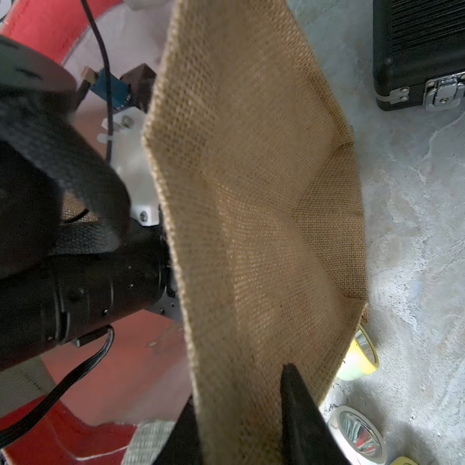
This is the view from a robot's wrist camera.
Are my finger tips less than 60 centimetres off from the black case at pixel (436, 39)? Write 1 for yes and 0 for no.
1
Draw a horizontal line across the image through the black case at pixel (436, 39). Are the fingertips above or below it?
below
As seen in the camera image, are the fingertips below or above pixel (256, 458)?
above
